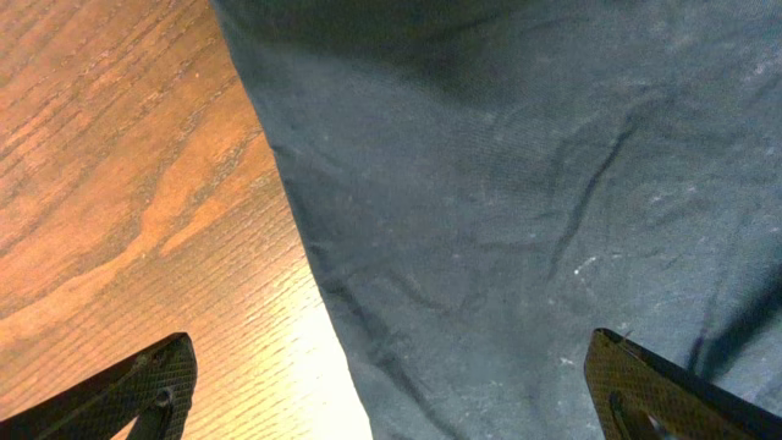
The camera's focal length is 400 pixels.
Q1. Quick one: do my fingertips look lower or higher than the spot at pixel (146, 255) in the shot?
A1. lower

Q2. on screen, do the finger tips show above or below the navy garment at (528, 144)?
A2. below

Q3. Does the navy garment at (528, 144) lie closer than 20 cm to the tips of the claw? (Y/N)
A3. Y

